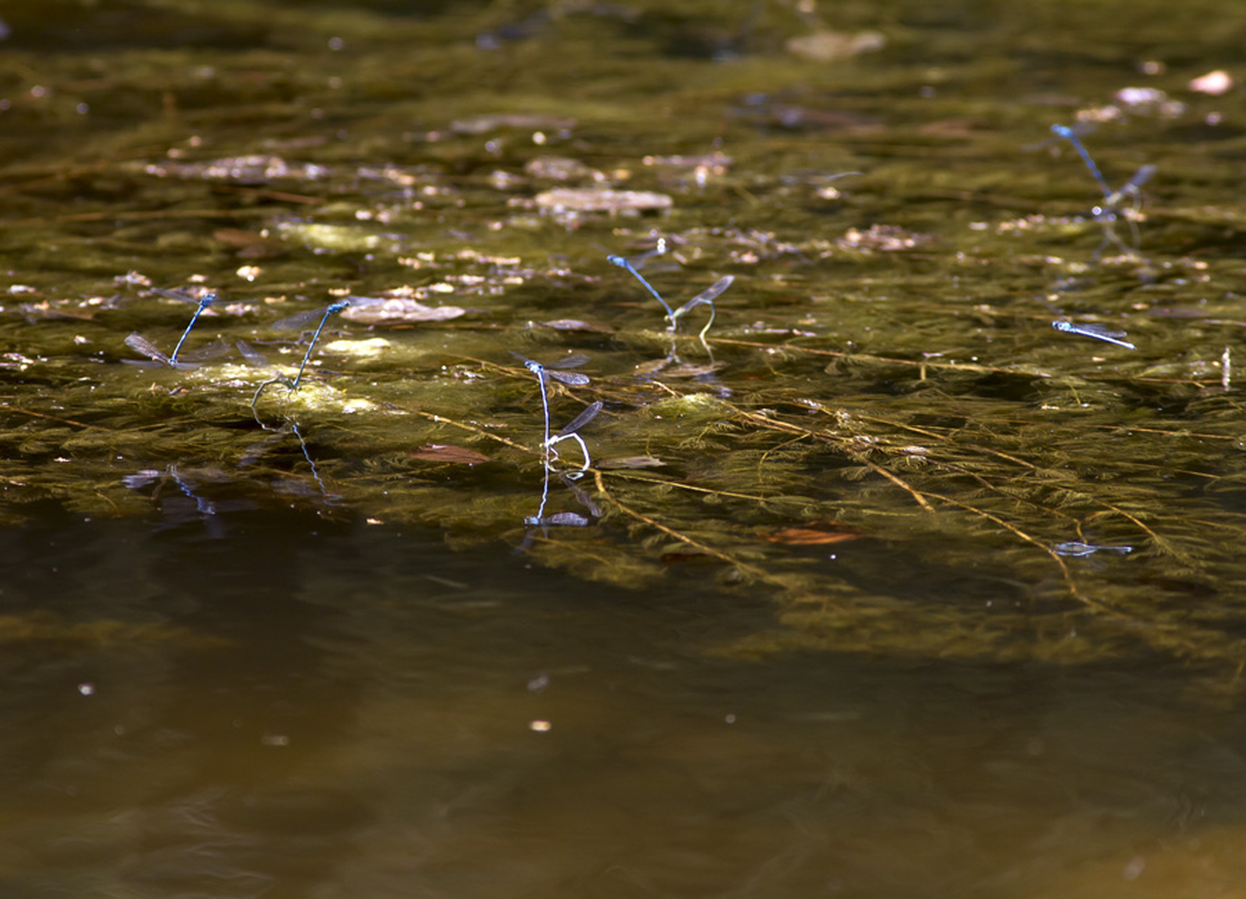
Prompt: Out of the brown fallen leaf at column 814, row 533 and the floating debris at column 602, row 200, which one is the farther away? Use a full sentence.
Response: Comparing how far the brown fallen leaf at column 814, row 533 and the floating debris at column 602, row 200 are from the camera, the farther is the floating debris.

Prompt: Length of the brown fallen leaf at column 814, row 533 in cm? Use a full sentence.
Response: The object referred to as the brown fallen leaf at column 814, row 533 is roughly 2.9 cm long.

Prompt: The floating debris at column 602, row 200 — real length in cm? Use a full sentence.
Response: Measured end to end, the floating debris at column 602, row 200 is approximately 6.0 cm.

